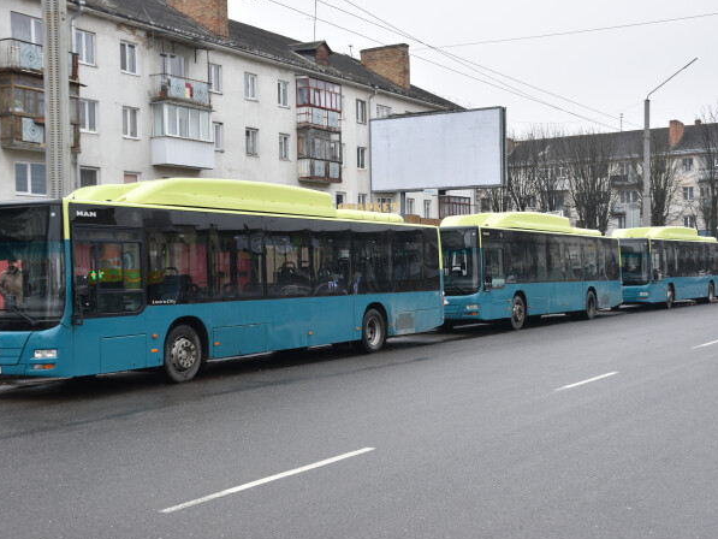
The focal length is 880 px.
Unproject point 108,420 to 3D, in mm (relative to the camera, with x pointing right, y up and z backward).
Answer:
(-2767, -1670, -9634)

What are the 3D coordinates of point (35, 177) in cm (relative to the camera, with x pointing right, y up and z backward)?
(-1185, 337, -3182)

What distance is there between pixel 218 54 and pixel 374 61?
20687 mm

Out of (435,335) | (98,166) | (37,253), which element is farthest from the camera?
(98,166)

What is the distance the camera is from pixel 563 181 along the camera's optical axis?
6505 centimetres

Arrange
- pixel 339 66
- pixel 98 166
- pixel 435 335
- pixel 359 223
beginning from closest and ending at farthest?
1. pixel 359 223
2. pixel 435 335
3. pixel 98 166
4. pixel 339 66

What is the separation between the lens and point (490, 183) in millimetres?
36782

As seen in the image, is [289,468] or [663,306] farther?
[663,306]

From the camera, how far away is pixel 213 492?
6148 mm

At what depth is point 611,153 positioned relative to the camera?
63.8 m

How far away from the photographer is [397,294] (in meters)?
18.7

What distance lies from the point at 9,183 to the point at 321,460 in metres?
26.9

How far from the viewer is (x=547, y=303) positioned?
26003 mm

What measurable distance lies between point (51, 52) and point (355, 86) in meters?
37.8

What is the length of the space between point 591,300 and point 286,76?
2336 centimetres

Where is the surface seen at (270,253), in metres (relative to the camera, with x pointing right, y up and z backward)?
(-1.52, 0.28, -14.95)

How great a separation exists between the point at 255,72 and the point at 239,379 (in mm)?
32419

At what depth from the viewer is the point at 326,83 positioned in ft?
159

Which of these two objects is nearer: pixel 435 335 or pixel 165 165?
pixel 435 335

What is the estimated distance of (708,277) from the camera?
3994 cm

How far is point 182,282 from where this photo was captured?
1305cm

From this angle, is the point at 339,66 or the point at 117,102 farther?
the point at 339,66

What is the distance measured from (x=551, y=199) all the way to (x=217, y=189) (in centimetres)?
5248
